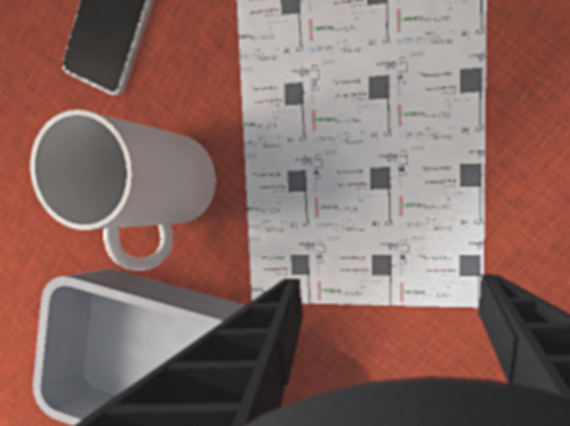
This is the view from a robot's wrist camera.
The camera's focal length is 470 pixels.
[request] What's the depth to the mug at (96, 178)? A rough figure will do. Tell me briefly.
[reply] The mug at (96, 178) is at a depth of 44 centimeters.
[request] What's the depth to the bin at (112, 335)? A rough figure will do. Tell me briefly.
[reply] The bin at (112, 335) is at a depth of 50 centimeters.
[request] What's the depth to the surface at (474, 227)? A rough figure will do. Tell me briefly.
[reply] The surface at (474, 227) is at a depth of 37 centimeters.
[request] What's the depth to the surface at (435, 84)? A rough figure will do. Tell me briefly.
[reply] The surface at (435, 84) is at a depth of 38 centimeters.
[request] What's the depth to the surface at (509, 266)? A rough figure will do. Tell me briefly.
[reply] The surface at (509, 266) is at a depth of 36 centimeters.
